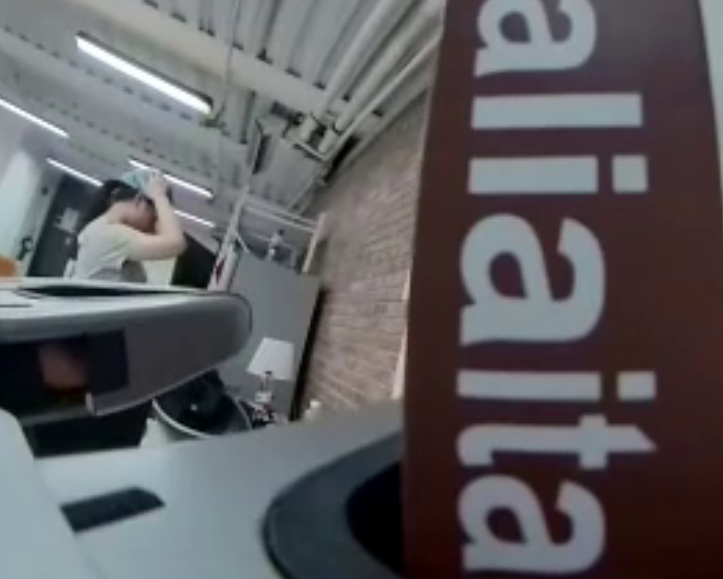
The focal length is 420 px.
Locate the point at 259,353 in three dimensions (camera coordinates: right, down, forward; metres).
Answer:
(-0.475, 0.293, 2.141)

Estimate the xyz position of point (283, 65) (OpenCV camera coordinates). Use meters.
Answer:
(-0.663, -1.546, 2.963)

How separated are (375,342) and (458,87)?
165.4 centimetres

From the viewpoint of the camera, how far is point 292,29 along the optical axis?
2.518 metres

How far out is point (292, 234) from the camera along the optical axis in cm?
320.8

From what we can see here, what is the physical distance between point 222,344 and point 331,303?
2353 millimetres

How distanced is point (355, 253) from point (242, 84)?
1706 millimetres

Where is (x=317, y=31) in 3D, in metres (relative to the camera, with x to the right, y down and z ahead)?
(-0.390, -1.534, 2.451)

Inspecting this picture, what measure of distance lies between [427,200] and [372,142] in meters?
2.897

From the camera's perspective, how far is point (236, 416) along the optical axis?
5.420 ft

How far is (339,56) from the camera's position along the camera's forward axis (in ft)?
8.565

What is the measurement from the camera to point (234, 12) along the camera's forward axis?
2.450m

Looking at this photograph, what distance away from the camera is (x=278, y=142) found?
361.3 cm

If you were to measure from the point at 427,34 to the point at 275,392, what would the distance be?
181.1 cm

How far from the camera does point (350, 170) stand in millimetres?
3211

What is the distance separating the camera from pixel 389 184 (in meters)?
2.116

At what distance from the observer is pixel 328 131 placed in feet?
9.834

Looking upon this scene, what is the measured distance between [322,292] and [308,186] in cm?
156.8
